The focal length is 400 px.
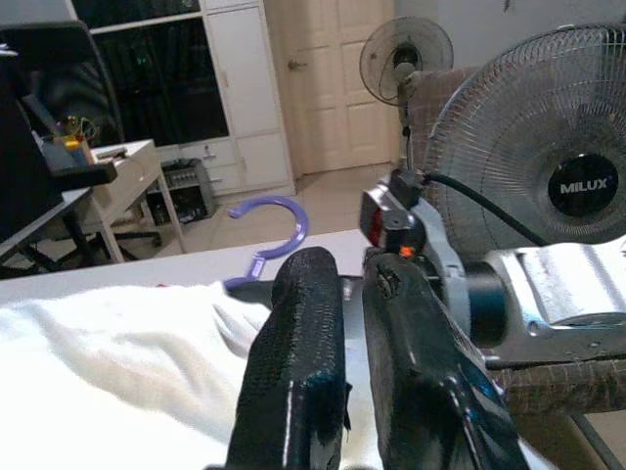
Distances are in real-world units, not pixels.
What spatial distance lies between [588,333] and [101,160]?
1.34m

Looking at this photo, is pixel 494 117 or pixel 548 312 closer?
pixel 548 312

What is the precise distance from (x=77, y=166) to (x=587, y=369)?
1.27 meters

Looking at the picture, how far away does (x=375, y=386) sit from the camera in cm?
7.7

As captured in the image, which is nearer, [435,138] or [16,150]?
[435,138]

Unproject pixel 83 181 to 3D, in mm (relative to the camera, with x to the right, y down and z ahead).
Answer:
(-602, -136, 1047)

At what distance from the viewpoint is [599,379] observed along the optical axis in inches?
28.25

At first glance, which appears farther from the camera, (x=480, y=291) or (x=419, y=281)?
(x=480, y=291)

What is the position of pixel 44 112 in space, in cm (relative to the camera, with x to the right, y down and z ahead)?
(-71.4, -32.3, 106.1)

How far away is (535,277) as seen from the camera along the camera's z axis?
0.697 feet

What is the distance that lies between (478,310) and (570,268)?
55mm

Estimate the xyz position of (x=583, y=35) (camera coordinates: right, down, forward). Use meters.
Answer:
(0.315, -0.228, 0.456)

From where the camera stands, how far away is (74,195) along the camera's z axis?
3.339ft

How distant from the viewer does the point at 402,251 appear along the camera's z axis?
233 millimetres

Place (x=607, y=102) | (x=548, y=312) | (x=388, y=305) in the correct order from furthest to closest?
(x=607, y=102), (x=548, y=312), (x=388, y=305)

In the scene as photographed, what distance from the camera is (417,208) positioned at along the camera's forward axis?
0.794 feet

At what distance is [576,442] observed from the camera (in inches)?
34.60

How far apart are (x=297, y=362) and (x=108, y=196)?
120.1 cm

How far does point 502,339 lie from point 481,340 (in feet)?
0.04

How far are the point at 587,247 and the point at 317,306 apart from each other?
0.680ft

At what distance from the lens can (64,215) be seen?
3.157 ft

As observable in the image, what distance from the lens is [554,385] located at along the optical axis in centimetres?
73.2

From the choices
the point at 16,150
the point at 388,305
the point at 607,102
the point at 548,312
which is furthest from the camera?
the point at 16,150
